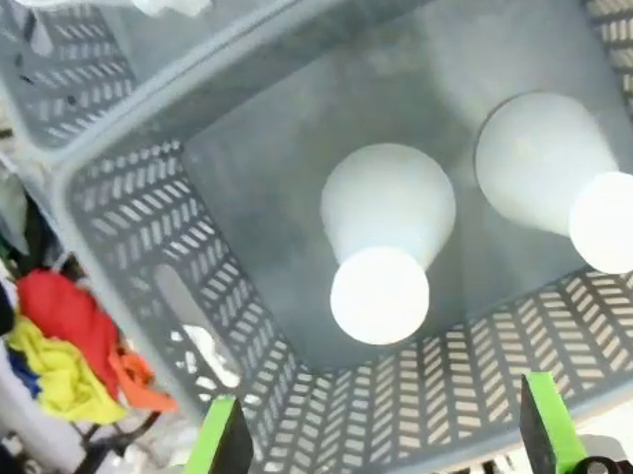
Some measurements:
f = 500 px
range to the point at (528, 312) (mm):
304
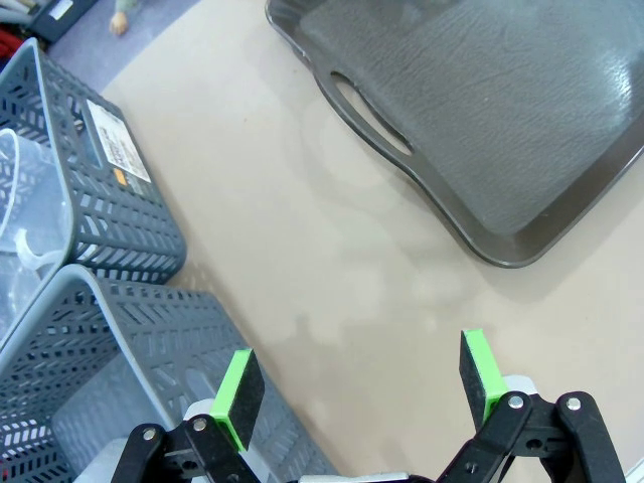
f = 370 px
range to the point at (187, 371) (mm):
171
